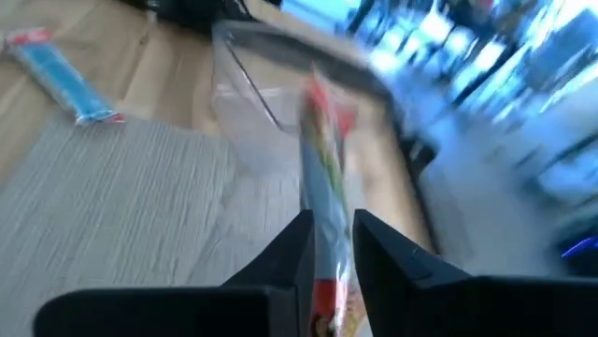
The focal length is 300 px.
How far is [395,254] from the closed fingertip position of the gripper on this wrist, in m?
0.040

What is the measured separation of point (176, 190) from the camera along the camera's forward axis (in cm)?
30.0

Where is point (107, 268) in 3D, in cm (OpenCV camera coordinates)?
(-15.7, 7.8, 23.8)

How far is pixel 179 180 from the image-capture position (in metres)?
0.308

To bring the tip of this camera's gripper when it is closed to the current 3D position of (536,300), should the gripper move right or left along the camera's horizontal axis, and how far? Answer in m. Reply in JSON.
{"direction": "right", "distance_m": 0.017}

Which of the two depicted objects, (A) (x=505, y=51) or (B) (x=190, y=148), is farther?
(A) (x=505, y=51)

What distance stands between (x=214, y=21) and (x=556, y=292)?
1.663ft

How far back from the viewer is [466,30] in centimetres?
296.8

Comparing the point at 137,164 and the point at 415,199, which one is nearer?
the point at 137,164

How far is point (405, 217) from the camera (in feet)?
1.449

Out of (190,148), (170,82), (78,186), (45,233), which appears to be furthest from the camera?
(170,82)

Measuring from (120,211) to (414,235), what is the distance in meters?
0.362

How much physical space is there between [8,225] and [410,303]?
294 mm

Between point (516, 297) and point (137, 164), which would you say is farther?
point (137, 164)

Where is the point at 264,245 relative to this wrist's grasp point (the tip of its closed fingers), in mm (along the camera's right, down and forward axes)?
(-52, 60, 203)

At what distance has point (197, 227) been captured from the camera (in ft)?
0.952

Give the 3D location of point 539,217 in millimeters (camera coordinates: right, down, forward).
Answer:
(1996, 413, 2559)

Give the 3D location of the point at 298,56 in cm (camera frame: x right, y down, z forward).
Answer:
(-1.2, -19.9, 53.6)

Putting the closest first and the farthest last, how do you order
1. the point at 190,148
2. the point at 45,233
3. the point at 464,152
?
the point at 45,233 → the point at 190,148 → the point at 464,152

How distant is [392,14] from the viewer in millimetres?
2983

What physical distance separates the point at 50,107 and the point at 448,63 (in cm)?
360.0

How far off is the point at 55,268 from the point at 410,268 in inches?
10.51

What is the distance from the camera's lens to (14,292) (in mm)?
206

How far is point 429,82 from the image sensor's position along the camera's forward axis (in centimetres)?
313.3

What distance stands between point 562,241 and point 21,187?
3.138 metres

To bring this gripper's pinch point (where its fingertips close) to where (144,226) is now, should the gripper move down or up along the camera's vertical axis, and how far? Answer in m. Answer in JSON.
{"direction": "down", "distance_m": 0.032}

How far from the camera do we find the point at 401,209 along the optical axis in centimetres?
44.5
